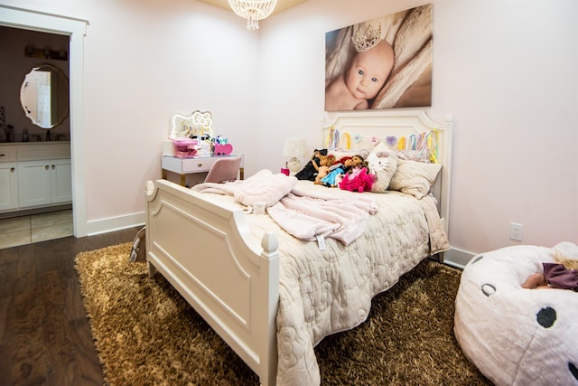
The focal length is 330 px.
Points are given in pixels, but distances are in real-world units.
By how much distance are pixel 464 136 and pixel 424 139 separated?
1.05 ft

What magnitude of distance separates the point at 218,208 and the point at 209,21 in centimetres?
349

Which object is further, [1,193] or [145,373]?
[1,193]

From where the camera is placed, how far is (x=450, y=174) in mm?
2775

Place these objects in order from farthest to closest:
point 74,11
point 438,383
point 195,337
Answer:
1. point 74,11
2. point 195,337
3. point 438,383

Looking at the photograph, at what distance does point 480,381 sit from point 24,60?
572 cm

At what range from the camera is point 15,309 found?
2.05 meters

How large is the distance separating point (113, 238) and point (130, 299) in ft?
4.77

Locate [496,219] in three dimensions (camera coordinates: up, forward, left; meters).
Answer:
(-0.21, 2.57, -1.64)

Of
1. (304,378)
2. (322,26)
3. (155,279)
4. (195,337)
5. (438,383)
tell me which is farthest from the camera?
(322,26)

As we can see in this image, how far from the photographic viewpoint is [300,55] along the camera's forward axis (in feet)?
13.3

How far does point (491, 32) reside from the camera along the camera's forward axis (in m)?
2.46

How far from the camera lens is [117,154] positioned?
11.7ft

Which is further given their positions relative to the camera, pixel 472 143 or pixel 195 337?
pixel 472 143

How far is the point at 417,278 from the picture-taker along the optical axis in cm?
250

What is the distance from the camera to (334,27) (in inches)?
142

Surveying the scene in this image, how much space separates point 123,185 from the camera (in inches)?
144

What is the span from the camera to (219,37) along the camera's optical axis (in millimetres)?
4211

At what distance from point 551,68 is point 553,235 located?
115 cm

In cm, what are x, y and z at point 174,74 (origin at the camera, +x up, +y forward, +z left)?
(141, 388, 136)

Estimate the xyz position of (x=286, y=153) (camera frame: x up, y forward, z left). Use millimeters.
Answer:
(469, 3836, 27)

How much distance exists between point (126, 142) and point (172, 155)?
0.49m

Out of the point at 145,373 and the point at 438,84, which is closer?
the point at 145,373
